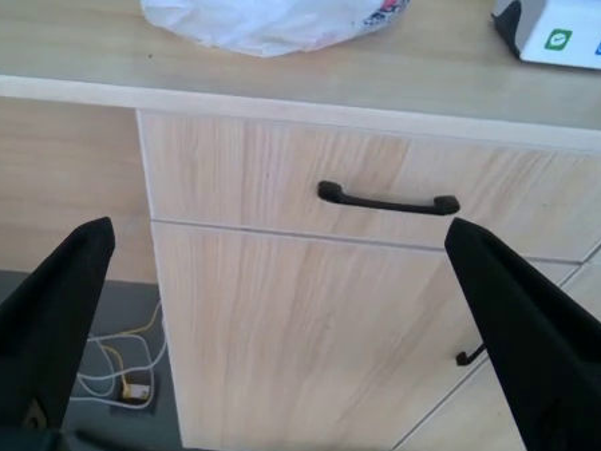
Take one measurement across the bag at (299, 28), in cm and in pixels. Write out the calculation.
True span ≈ 18.3 cm
Endpoints: (166, 28), (379, 28)
Span in pixels = 379 - 166 = 213 px
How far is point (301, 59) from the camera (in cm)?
37.2
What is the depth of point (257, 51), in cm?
36.6
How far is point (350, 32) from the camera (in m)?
0.370
